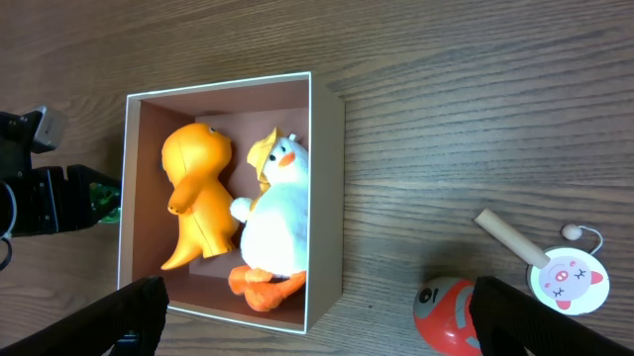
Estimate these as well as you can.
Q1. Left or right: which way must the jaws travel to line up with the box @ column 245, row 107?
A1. Left.

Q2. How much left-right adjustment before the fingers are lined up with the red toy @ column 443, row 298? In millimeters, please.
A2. Best guess: 93 millimeters to the right.

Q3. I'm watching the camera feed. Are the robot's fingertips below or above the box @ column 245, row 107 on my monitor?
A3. In the picture, the robot's fingertips are below the box @ column 245, row 107.

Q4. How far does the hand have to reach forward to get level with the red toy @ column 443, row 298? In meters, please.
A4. Around 0.103 meters to go.

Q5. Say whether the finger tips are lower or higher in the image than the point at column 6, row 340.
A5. The finger tips are higher in the image.

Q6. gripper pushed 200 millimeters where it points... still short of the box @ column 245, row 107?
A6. Yes

